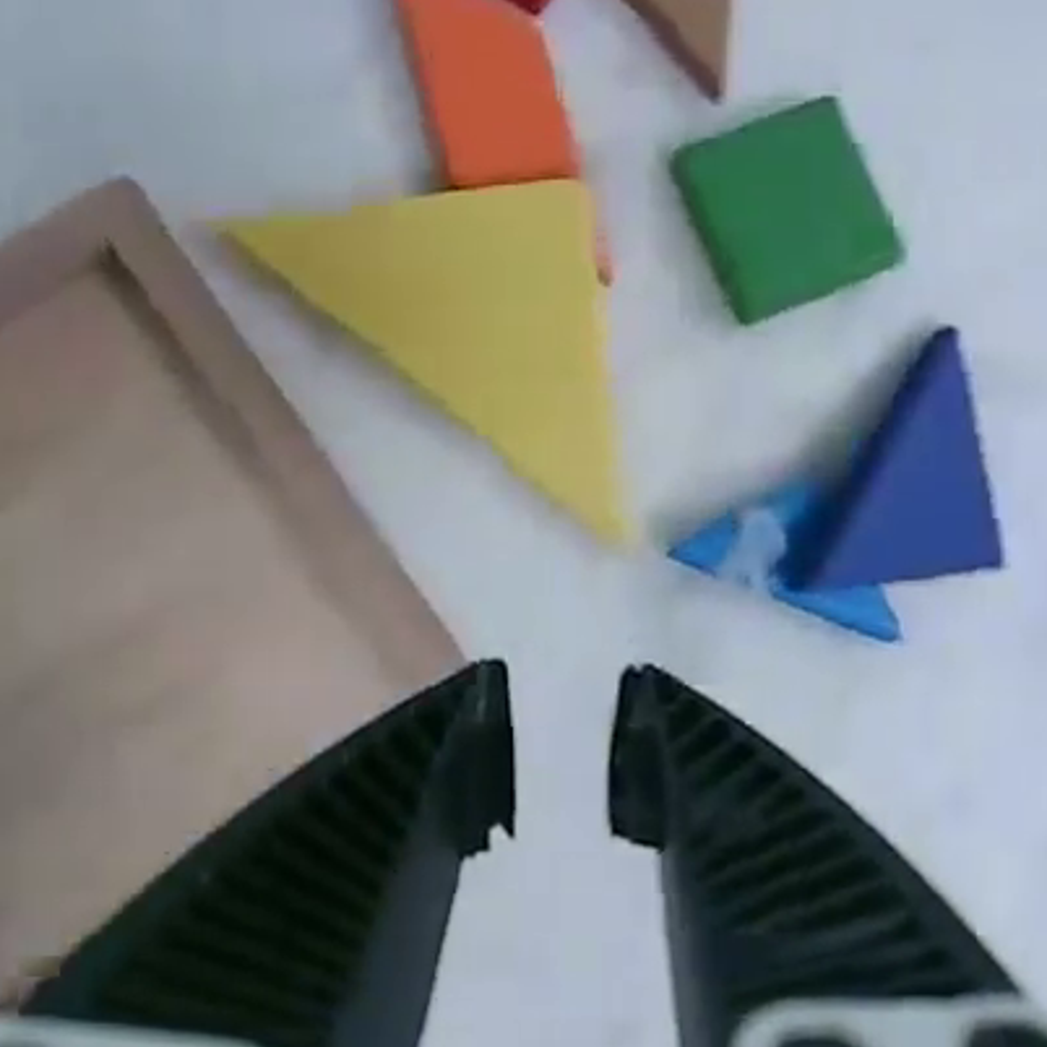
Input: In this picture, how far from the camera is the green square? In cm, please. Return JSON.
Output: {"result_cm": 22.5}
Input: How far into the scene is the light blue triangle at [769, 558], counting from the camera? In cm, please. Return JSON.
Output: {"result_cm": 22.4}
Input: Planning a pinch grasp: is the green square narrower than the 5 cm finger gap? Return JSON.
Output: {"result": true}
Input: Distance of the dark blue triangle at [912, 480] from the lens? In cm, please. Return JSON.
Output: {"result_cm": 21.9}
